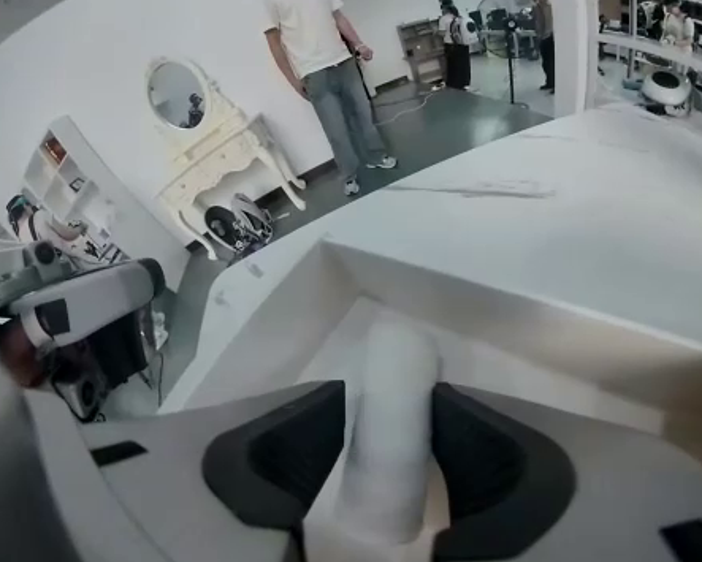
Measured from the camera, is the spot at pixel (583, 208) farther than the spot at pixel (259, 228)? Nope
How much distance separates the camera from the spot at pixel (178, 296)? About 2.15 m
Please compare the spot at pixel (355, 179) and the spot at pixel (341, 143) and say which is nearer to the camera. The spot at pixel (341, 143)
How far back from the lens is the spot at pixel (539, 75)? About 2.47 m
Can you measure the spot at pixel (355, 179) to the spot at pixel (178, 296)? About 1.98 m
